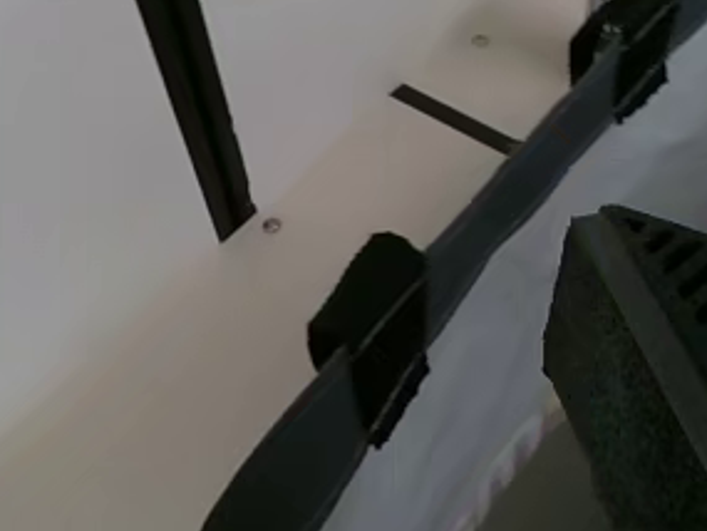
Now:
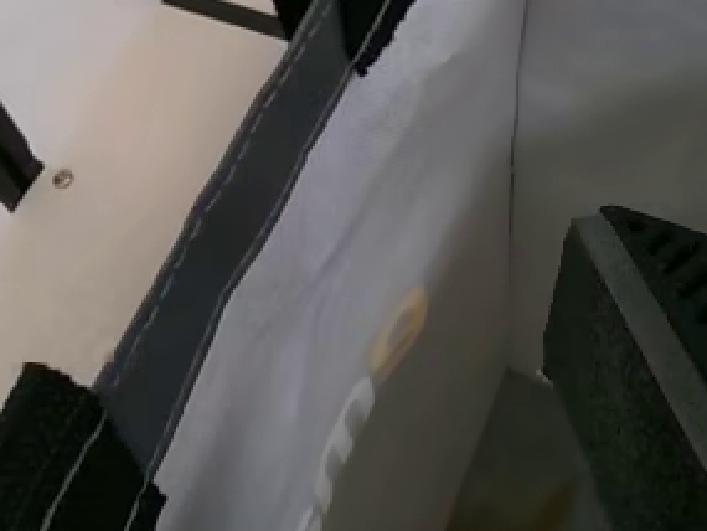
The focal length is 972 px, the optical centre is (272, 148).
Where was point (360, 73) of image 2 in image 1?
[618, 121]
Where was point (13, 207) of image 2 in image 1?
[223, 239]
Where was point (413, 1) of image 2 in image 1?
[665, 81]
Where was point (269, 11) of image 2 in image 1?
[485, 121]
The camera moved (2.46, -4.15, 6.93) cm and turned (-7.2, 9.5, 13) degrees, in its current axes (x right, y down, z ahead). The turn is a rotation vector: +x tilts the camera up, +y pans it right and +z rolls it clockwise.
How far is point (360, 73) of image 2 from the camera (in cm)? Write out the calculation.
In image 1: (618, 121)
Lens distortion: small
Corrected for the turn = (618, 121) rotated by (7.2, -9.5, -13) degrees = (422, -55)
Parallax in y = -55 - 73 = -128 px
Pixels from centre = -55 - 148 = -203 px
Depth = (focal length × move down - pixels from centre × move ahead) / parallax = (972 × (-4.15) - (-203) × 6.93) / (-128) = (-4033.8 - (-1406.79)) / (-128) = -2627.01 / (-128) = 20.5 cm
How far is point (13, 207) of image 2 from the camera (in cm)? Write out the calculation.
In image 1: (223, 239)
Lens distortion: small
Corrected for the turn = (223, 239) rotated by (7.2, -9.5, -13) degrees = (69, 145)
Parallax in y = 145 - 207 = -62 px
Pixels from centre = 145 - 148 = -3 px
Depth = (focal length × move down - pixels from centre × move ahead) / parallax = (972 × (-4.15) - (-3) × 6.93) / (-62) = (-4033.8 - (-20.79)) / (-62) = -4013.01 / (-62) = 64.7 cm
